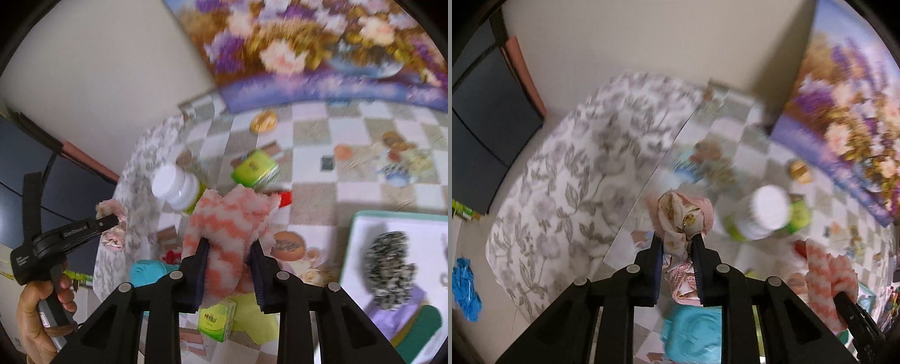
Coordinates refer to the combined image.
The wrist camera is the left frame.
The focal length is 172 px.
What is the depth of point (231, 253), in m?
0.100
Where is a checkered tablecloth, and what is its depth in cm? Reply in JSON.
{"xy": [313, 151], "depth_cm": 23.1}
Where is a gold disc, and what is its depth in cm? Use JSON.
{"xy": [263, 120], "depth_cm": 28.4}
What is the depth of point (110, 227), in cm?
16.1
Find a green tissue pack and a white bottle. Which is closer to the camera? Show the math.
Green tissue pack: pixel (254, 169), depth ≈ 24.8 cm
White bottle: pixel (179, 189), depth ≈ 22.1 cm
Compare the depths: 22.1 < 24.8
Closer to the camera: white bottle
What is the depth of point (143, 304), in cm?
6.1
